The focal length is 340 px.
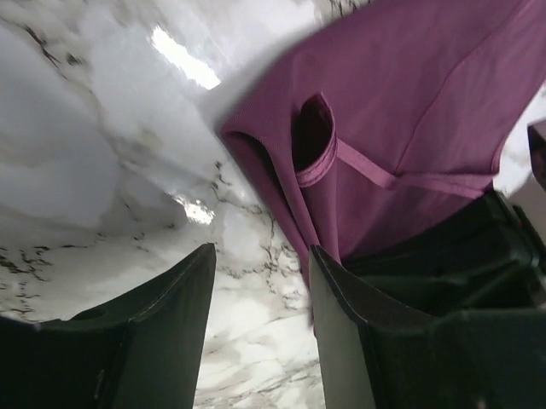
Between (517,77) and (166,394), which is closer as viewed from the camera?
(166,394)

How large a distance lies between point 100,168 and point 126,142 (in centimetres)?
1.3

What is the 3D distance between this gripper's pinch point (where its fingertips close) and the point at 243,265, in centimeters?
4.8

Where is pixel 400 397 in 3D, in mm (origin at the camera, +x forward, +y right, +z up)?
(50, 19, -28)

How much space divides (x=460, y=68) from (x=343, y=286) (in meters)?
0.205

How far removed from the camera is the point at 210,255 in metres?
0.135

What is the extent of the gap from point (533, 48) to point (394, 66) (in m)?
0.178

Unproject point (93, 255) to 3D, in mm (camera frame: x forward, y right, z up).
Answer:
(135, -74, -19)

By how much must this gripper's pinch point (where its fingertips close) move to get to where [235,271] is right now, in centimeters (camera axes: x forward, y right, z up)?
(4.3, -1.6, -1.7)

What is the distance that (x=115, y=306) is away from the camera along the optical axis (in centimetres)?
7.9

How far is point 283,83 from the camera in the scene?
14.0 cm

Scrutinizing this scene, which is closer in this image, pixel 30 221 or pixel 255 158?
pixel 30 221

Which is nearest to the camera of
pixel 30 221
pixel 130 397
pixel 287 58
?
pixel 130 397

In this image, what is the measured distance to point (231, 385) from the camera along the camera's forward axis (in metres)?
0.257

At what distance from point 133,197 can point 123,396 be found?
0.274ft

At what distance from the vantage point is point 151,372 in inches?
2.89

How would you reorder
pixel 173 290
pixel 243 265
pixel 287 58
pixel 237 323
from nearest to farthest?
pixel 173 290, pixel 287 58, pixel 243 265, pixel 237 323

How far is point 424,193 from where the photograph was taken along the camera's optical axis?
27.5 centimetres

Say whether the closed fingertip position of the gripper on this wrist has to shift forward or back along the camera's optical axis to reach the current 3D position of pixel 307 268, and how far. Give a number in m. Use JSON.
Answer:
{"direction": "forward", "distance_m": 0.084}

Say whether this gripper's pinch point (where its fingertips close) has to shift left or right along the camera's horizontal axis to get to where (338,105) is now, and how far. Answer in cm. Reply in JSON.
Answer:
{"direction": "right", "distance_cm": 3.9}

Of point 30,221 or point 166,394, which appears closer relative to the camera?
point 166,394

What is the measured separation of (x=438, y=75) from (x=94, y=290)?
23.0 cm

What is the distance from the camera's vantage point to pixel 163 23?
108mm

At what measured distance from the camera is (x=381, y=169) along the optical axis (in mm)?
221

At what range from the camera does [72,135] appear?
109mm

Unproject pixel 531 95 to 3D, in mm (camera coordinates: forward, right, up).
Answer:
(320, 248, 109)

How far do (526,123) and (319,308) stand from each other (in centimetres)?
36.9
